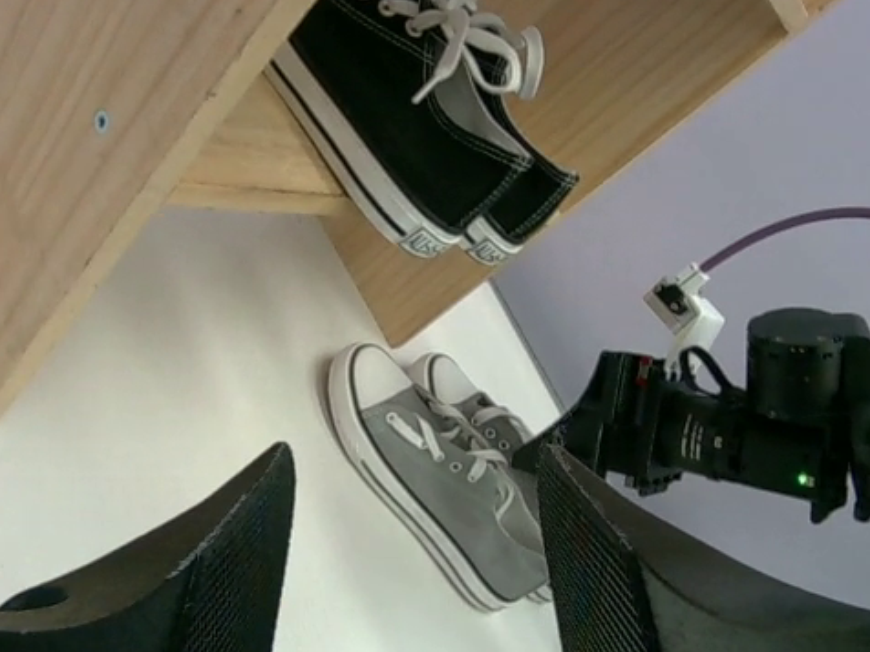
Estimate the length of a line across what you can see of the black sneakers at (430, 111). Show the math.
True size ≈ 12.4 cm
Endpoints: (362, 211), (498, 14)
Size in pixels = √((498 - 362)² + (211 - 14)²) = 239 px
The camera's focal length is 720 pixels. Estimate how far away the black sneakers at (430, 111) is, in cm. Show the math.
Depth = focal length · true size / size in pixels = 720 · 12.4 / 239 = 37.4 cm
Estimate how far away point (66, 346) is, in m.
0.452
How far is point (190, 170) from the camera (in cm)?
28.6
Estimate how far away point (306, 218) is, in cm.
70.7
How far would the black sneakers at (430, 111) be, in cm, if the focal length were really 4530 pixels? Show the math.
Depth = focal length · true size / size in pixels = 4530 · 12.4 / 239 = 235.0 cm
